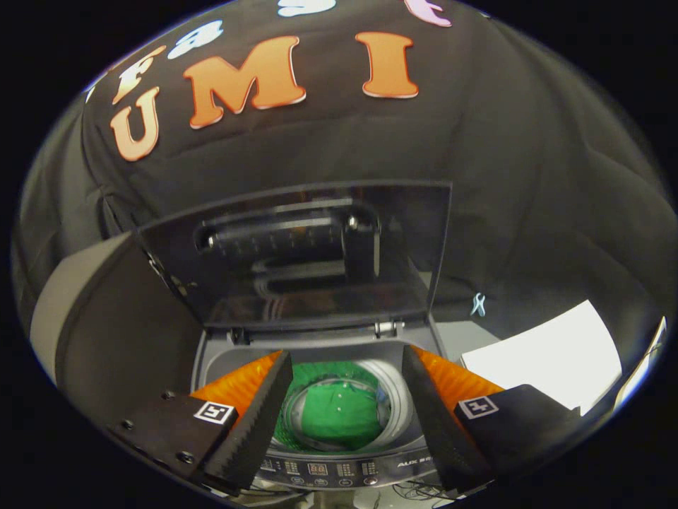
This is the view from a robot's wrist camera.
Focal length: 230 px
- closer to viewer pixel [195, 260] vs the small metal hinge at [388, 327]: pixel [195, 260]
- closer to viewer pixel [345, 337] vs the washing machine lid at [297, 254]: washing machine lid at [297, 254]
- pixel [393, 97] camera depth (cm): 51.1
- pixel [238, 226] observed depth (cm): 22.8
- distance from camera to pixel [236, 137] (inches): 23.1
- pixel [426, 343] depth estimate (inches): 11.5
